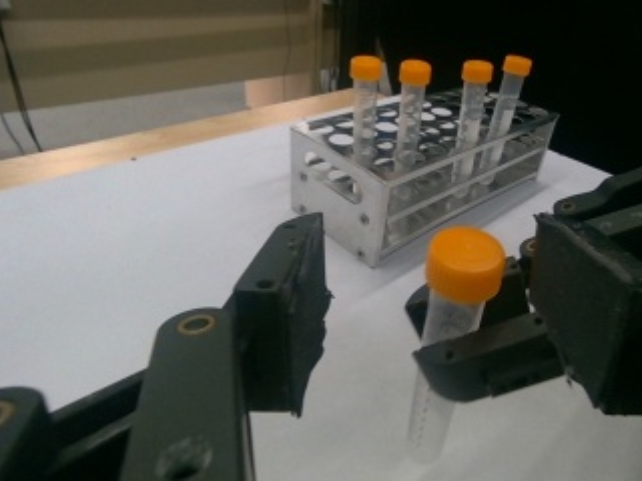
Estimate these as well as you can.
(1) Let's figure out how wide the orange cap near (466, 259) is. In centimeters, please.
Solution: Around 2.0 centimeters.
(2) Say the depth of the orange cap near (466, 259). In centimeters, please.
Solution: Around 11.7 centimeters.
